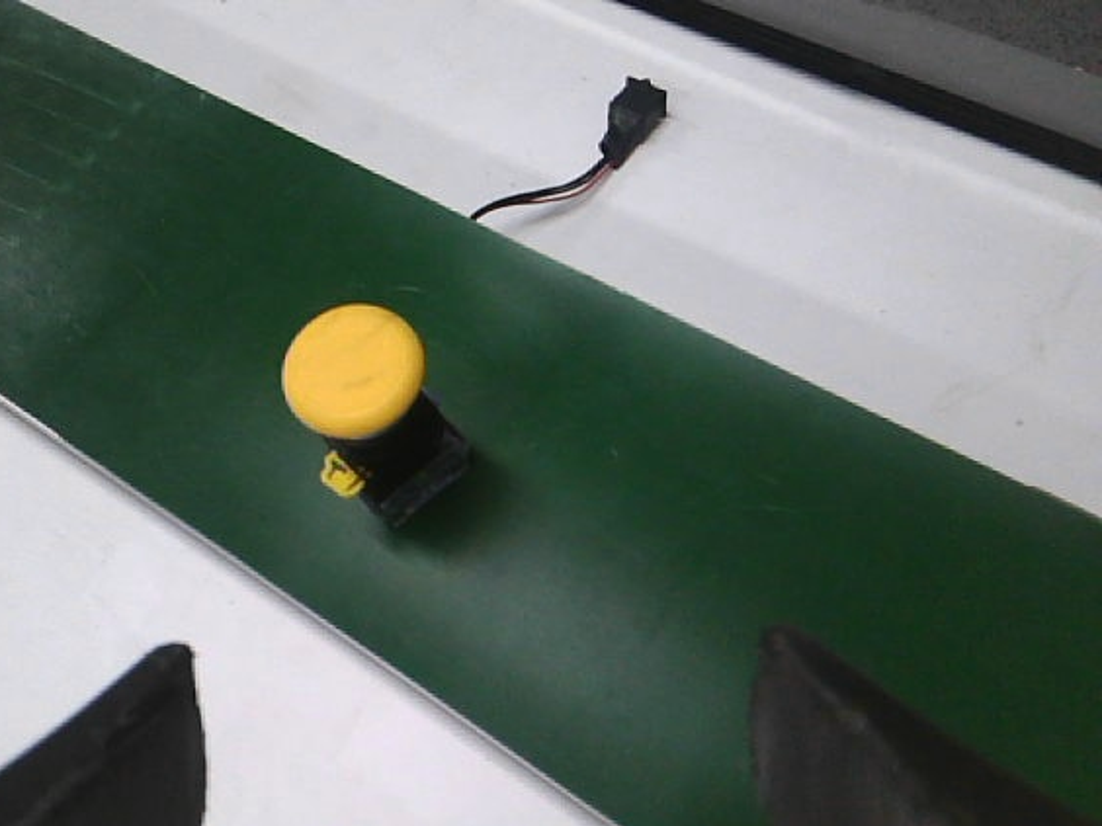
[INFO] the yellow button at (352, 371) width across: 1.5 in
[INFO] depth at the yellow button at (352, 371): 9.9 in
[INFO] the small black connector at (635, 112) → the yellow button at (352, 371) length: 9.6 in
